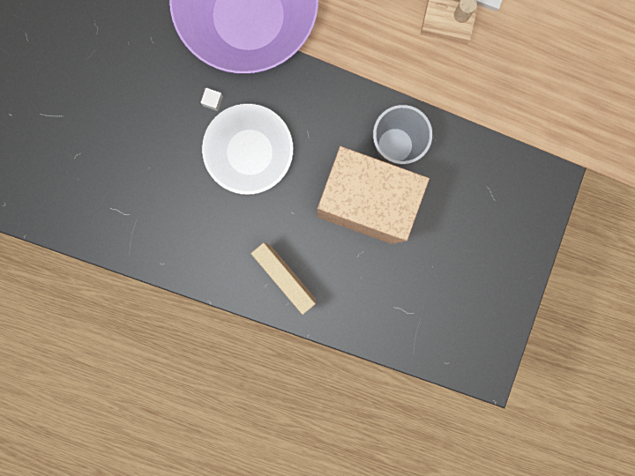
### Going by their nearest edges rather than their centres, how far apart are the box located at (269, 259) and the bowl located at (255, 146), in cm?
~6.4 centimetres.

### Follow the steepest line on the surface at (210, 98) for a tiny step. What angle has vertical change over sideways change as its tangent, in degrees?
~0°.

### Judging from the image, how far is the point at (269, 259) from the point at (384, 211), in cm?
~14.2 centimetres.

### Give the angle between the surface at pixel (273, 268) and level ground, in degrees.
~0°.

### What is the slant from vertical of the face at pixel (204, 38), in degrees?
~37°.

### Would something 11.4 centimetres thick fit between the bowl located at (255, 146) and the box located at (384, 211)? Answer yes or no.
No.

